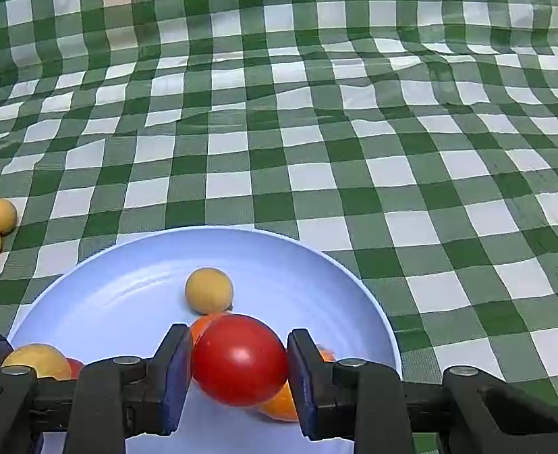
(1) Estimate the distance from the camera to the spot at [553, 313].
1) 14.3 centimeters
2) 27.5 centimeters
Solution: 2) 27.5 centimeters
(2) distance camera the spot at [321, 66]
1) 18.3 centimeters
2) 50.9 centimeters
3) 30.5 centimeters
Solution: 2) 50.9 centimeters
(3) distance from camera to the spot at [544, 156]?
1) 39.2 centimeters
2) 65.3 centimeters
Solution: 1) 39.2 centimeters
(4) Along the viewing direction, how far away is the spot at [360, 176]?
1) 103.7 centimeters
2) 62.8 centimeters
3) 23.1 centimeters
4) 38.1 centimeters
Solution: 4) 38.1 centimeters
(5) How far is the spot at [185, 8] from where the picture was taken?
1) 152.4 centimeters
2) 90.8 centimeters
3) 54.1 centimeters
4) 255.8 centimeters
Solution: 3) 54.1 centimeters
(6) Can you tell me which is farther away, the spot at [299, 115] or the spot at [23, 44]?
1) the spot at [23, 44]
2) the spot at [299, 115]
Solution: 1) the spot at [23, 44]
